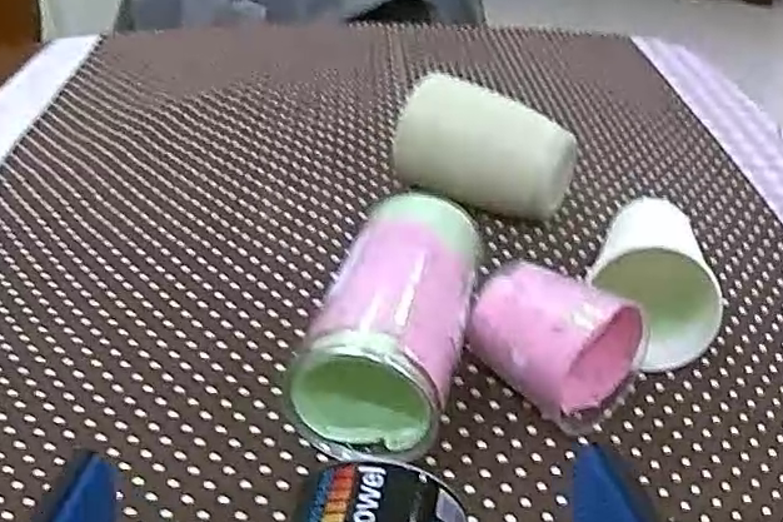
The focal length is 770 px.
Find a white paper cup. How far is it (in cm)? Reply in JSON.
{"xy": [654, 264], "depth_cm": 36.1}
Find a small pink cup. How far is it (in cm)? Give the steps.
Pixel: (550, 332)
Edge pixels: (525, 396), (582, 281)
Apparent span = √((582 - 525)² + (396 - 281)²) = 128 px
Real span ≈ 5.8 cm
Distance = focal length × real span / apparent span = 770 × 5.8 / 128 = 34.9 cm
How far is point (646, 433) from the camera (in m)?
0.347
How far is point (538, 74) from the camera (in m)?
0.719
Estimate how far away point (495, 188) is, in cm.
47.7
